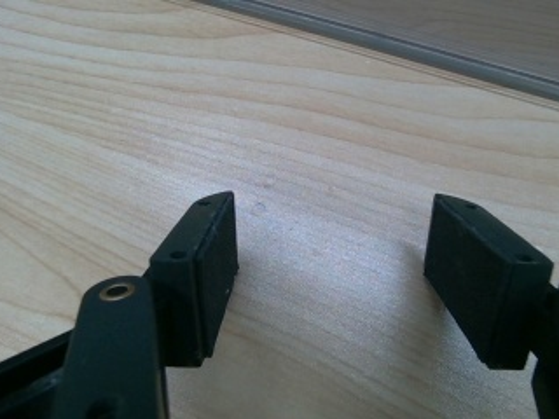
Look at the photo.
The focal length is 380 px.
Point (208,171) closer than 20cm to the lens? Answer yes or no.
Yes
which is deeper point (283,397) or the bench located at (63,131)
bench located at (63,131)
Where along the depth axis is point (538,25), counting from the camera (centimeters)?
15.6
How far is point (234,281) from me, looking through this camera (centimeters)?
10.8
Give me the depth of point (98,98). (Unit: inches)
5.7
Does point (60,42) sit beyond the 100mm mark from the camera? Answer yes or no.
Yes
